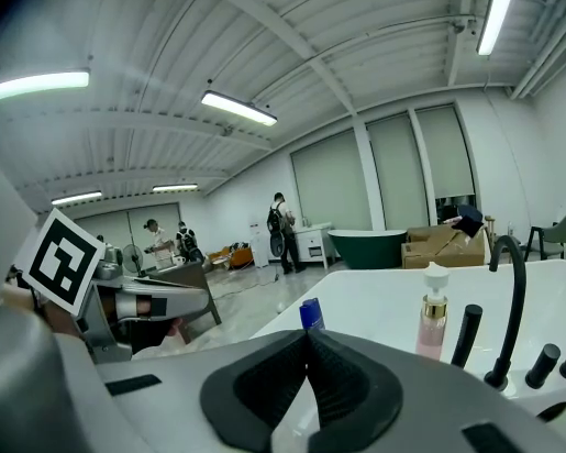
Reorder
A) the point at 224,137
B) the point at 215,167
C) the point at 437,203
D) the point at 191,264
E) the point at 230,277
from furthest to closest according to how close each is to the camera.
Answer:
the point at 215,167, the point at 230,277, the point at 224,137, the point at 437,203, the point at 191,264

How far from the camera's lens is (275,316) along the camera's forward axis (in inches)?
65.20

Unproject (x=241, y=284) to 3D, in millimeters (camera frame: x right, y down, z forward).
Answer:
(-808, 1070, 3016)

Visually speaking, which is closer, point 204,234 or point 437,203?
point 437,203

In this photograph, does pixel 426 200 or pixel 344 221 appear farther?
pixel 344 221

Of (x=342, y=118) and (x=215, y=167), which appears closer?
(x=342, y=118)

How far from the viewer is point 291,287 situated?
2.368 meters

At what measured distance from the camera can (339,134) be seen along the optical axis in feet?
9.899

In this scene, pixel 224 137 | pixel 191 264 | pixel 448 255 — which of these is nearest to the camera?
pixel 448 255

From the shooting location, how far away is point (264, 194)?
14.024 ft

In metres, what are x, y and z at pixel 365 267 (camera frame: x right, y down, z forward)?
(1.220, 0.601, 2.221)

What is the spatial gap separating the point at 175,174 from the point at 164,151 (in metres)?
0.944

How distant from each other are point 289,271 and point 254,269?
113.0 centimetres

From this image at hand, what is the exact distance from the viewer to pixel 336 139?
3.058 metres

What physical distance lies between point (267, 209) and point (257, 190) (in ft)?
1.963

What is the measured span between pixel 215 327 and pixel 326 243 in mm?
2234

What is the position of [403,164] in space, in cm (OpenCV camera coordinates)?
(201.3, -113.0, 235.1)

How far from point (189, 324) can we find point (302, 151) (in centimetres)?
375.0

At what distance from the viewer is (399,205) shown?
2473mm

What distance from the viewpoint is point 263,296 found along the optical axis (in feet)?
7.418

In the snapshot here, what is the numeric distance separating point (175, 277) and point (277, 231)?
6.390 feet

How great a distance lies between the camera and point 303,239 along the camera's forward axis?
309.8 cm

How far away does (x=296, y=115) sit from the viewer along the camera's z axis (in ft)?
9.326
